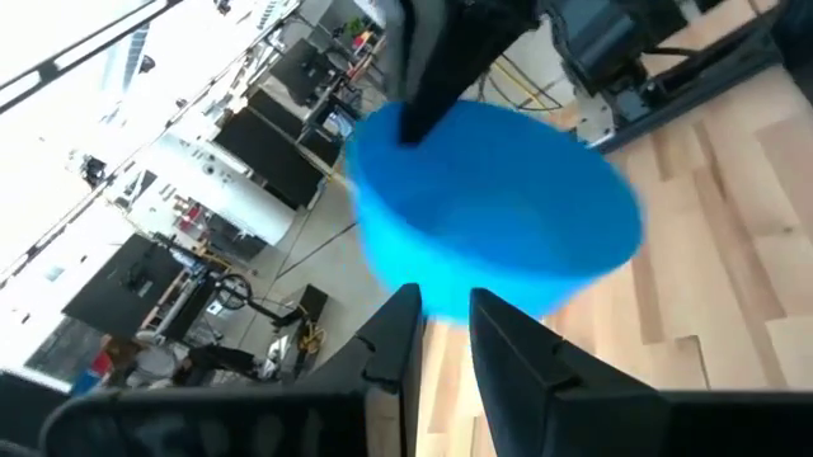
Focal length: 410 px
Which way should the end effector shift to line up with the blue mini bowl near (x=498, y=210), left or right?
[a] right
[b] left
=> a
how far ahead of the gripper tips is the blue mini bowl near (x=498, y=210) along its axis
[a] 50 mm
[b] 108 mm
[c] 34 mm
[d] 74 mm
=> b
